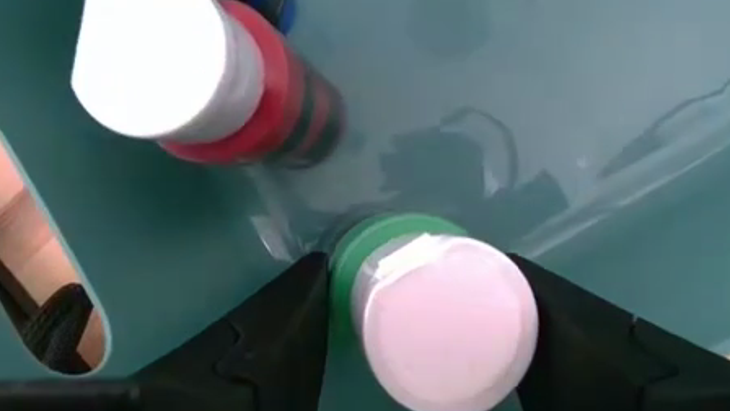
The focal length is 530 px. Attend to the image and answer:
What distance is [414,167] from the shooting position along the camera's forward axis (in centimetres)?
17.6

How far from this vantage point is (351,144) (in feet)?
0.582

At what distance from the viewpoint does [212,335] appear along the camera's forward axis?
72 millimetres

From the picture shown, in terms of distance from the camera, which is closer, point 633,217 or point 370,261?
point 370,261

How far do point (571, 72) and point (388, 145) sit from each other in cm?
6.3

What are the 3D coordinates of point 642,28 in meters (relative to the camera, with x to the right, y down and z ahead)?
(0.088, -0.056, 0.164)

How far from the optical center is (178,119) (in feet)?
0.273

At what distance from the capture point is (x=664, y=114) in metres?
0.166

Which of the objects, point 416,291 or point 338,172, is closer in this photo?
point 416,291

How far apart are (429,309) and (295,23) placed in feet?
0.425

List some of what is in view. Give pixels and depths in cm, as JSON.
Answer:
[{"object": "red paint bottle", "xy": [202, 75], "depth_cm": 8.2}, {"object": "green paint bottle", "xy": [430, 310], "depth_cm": 7.8}]

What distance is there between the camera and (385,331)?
7.7 cm

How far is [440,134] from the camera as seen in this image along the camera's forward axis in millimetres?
174

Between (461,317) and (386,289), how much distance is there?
12mm

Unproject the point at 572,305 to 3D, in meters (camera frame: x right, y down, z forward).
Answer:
(0.031, 0.015, 0.079)

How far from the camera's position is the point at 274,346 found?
6.9 cm

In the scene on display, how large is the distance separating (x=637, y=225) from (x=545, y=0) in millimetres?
77

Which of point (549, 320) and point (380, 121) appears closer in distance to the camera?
point (549, 320)
